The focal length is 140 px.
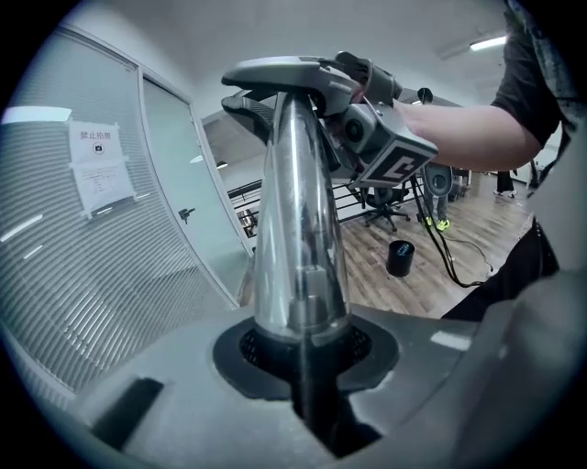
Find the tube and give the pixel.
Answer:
[295, 228]

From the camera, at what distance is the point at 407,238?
4.536 ft

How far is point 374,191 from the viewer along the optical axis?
1.58 meters

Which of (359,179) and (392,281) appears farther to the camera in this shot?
(392,281)

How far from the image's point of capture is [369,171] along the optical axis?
0.391ft

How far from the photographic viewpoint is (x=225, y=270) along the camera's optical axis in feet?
3.93

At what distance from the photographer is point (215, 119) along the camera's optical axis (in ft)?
4.43

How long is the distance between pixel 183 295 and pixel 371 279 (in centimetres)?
140.7

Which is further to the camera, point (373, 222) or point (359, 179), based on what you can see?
point (373, 222)

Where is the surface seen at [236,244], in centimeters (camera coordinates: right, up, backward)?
(-79.8, -15.6, -168.0)

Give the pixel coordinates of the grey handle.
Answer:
(283, 73)

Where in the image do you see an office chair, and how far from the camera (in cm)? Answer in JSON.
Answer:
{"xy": [382, 196], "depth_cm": 153.6}

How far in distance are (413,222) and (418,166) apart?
83.69 inches

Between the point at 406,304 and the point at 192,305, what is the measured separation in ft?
4.80

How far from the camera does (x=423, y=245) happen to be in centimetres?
120.7

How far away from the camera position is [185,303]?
621 mm

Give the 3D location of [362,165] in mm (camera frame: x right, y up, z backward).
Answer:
(63, 65, -120)

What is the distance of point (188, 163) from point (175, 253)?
84.8 cm

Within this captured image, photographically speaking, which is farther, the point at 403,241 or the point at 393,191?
the point at 393,191

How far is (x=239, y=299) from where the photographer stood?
1.25m
